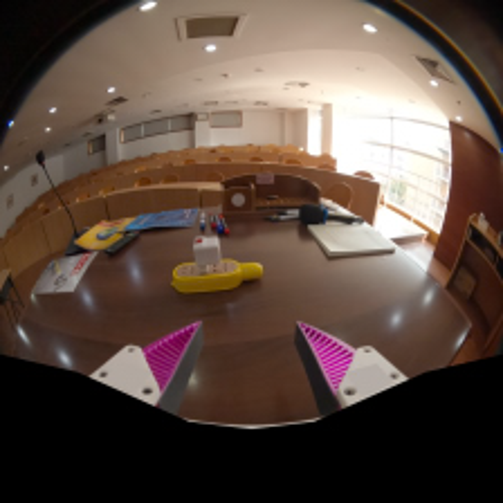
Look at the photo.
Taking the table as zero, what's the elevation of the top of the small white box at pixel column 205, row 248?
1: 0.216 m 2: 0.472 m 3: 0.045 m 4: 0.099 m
4: 0.099 m
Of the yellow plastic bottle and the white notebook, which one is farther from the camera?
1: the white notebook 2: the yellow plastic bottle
1: the white notebook
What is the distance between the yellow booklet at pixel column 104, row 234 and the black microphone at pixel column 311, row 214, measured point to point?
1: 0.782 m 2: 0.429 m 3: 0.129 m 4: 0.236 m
1: 0.782 m
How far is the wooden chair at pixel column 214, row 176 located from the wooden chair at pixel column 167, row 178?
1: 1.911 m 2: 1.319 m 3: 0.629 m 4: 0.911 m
4: 0.911 m
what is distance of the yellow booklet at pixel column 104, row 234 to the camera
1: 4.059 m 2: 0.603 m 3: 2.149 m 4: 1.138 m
2: 0.603 m
